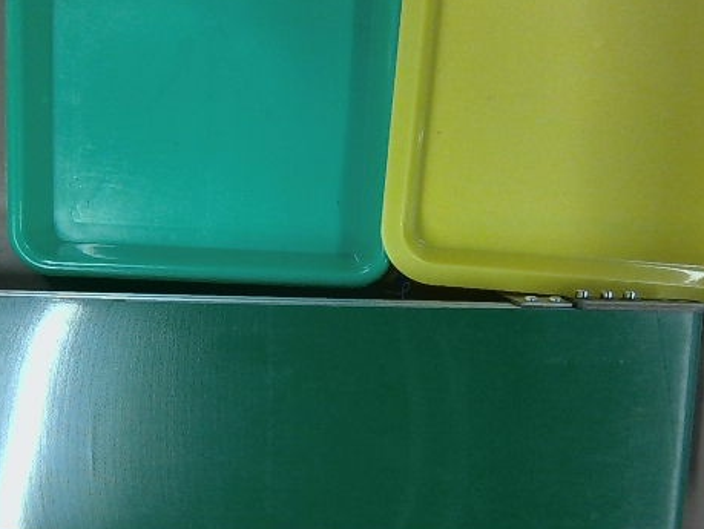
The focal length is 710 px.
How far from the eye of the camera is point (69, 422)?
425 mm

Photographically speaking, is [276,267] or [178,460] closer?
[178,460]

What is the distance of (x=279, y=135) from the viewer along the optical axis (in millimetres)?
480

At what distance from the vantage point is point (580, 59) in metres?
0.484

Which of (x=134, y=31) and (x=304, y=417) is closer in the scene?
(x=304, y=417)

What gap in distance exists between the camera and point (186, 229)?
48.3cm

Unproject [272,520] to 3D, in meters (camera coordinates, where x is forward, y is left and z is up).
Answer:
(0.433, 0.049, -0.159)

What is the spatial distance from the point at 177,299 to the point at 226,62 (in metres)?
0.165

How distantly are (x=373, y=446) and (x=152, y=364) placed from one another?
143 mm

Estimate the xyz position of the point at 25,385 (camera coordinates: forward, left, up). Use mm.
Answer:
(422, 199, -74)

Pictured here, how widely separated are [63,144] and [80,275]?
8.9 centimetres

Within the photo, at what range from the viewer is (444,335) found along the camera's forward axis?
427 millimetres

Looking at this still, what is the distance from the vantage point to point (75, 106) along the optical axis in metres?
0.472

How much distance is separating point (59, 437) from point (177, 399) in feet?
0.254

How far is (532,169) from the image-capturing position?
48.9cm

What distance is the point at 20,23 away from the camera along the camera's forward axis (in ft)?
1.471

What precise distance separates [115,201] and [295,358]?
0.169 meters

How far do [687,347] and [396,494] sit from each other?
0.641 feet

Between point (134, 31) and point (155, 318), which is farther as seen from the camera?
point (134, 31)

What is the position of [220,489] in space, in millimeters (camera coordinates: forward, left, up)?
(431, 81, -139)

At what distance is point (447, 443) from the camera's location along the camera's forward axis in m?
0.433
